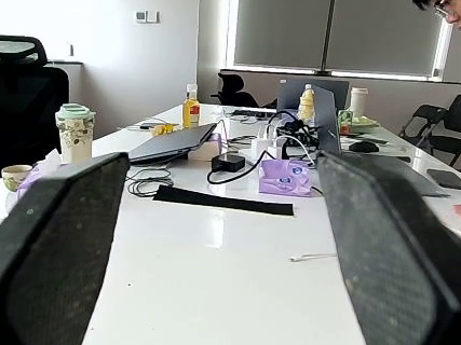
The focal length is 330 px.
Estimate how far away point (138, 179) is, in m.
0.777
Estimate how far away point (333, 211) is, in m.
0.091
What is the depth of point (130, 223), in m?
0.578
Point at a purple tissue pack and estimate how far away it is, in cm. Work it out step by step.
Pixel: (282, 177)
Opposite edges: (260, 178), (309, 178)
Size in the image = 309 - 260 = 49 px
True size ≈ 10.9 cm
Distance from the camera = focal length × true size / size in the image = 330 × 10.9 / 49 = 73.4 cm
